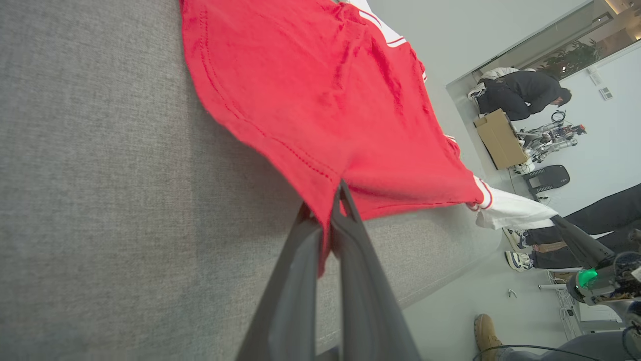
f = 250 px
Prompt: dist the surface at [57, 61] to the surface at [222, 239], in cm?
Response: Roughly 12.5 cm

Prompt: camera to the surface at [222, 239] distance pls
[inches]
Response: Roughly 5.7 in

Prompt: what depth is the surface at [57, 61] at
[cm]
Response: Roughly 11.3 cm

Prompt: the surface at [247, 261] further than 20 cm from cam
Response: No

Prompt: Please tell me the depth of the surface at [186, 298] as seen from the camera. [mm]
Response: Roughly 127 mm

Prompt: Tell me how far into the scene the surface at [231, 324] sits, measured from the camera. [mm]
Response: Roughly 140 mm

